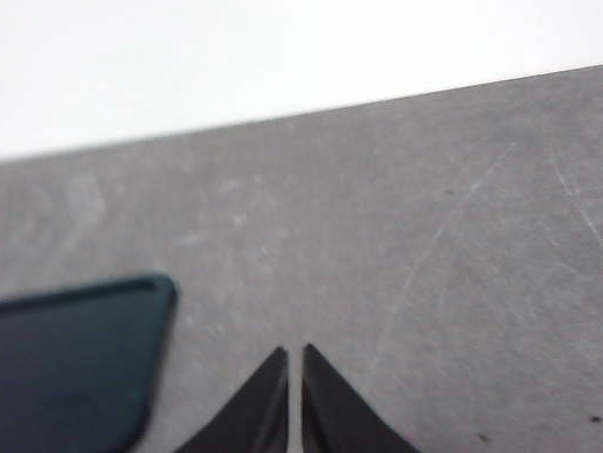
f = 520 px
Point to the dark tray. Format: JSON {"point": [29, 385]}
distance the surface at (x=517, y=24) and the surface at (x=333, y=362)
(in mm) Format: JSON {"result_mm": 550}
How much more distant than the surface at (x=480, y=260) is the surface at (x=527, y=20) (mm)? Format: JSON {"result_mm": 293}
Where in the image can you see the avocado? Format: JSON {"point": null}
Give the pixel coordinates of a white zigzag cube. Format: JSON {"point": null}
